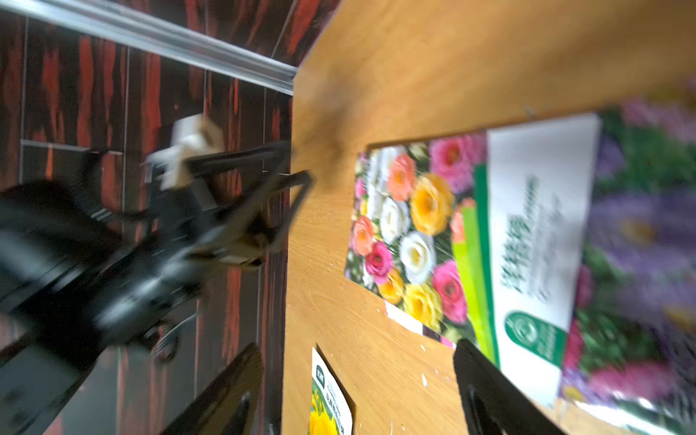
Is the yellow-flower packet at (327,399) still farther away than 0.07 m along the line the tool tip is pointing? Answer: yes
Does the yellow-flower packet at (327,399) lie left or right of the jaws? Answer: For the yellow-flower packet at (327,399), it's left.
